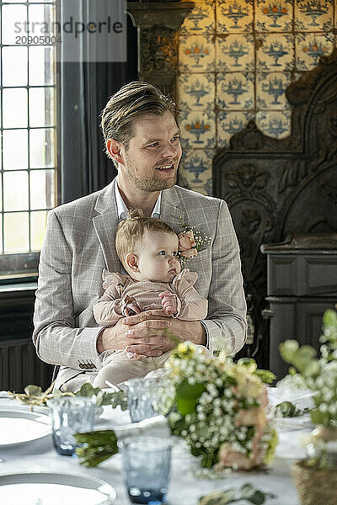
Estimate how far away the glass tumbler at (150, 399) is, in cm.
162.6
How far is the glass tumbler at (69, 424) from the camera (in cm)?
155.0
